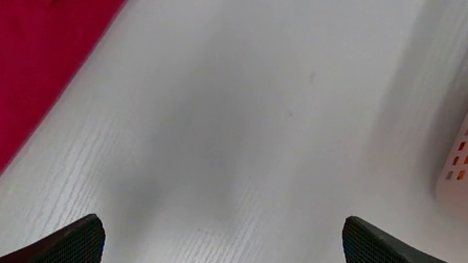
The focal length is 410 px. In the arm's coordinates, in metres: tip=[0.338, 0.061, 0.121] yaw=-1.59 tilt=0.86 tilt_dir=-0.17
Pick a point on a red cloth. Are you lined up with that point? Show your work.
Red cloth: at (1, 7)
Where the gripper would land if it went straight down: (192, 200)
Error right in the image ≈ -0.105 m
Error up in the image ≈ 0.105 m
Image right, in the arm's axes = (cos(yaw), sin(yaw)) = (cos(-1.59), sin(-1.59)) = (-0.019, -1.000)
Image up, in the arm's axes = (-sin(yaw), cos(yaw)) = (1.000, -0.019)
Move = error right * image right + error up * image up = -0.105 * (-0.019, -1.000) + 0.105 * (1.000, -0.019) = (0.107, 0.103) m
Target = tip + move = (0.338, 0.061) + (0.107, 0.103) = (0.445, 0.164) m
Length of the move = sqrt(0.107^2 + 0.103^2) = 0.149 m
Lined up (within 0.02 m)? 0.149 >= 0.02, so no
